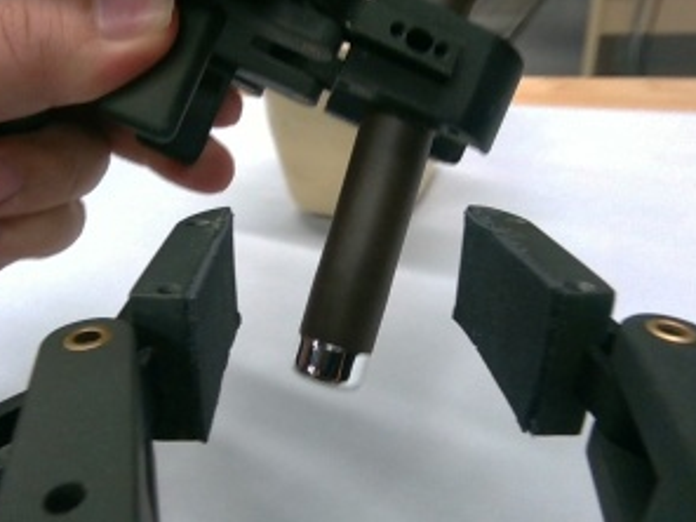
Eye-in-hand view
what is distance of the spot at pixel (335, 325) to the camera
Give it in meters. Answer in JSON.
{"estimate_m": 0.118}
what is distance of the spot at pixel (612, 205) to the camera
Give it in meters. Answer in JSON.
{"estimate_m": 0.294}
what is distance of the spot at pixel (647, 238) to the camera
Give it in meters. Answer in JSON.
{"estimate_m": 0.269}
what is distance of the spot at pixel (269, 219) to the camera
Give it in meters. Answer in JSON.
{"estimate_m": 0.337}
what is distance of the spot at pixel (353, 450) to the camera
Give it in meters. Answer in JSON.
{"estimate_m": 0.202}
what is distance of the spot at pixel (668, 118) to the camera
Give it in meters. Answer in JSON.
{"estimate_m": 0.354}
